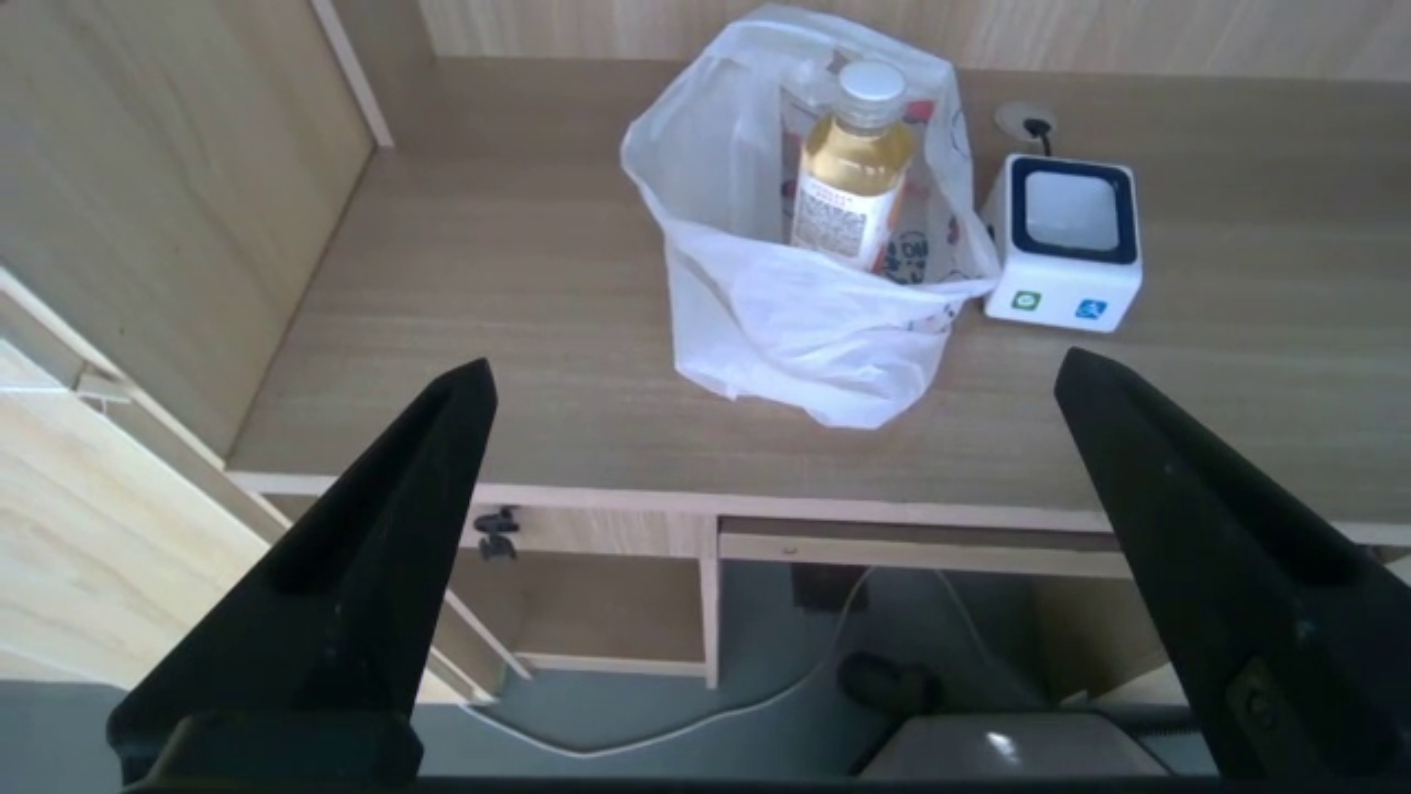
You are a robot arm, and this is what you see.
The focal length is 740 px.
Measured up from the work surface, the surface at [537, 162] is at 0.0 cm.
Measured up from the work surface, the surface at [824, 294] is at 8.9 cm.
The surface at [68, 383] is 10.7 cm above the work surface.
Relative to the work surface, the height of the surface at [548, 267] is 0.0 cm.
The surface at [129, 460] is 3.4 cm above the work surface.
